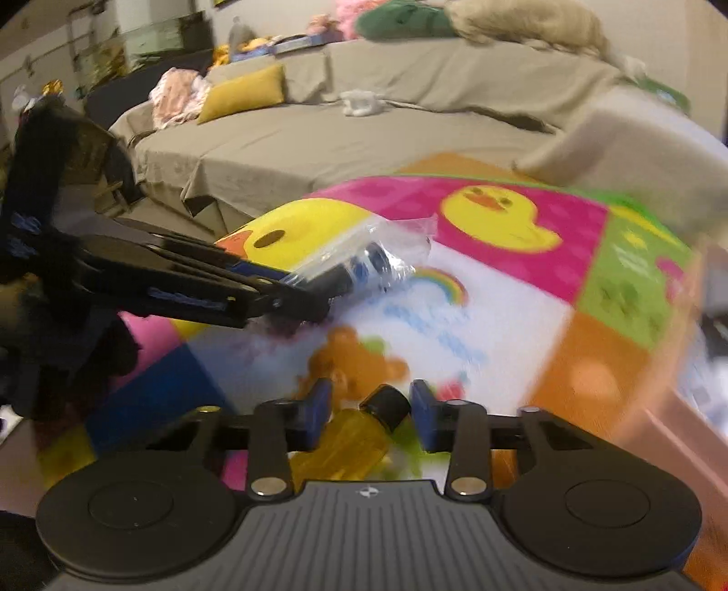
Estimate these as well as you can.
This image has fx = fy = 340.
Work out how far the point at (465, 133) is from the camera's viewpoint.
The point at (465, 133) is at a depth of 70.9 cm.
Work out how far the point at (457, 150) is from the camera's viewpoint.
The point at (457, 150) is at a depth of 62.1 cm.
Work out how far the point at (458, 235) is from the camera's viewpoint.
The point at (458, 235) is at a depth of 27.5 cm.
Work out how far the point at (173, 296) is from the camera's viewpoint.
The point at (173, 296) is at a depth of 12.2 cm.
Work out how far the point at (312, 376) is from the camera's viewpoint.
The point at (312, 376) is at a depth of 18.4 cm.
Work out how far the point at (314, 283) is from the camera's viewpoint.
The point at (314, 283) is at a depth of 19.1 cm.
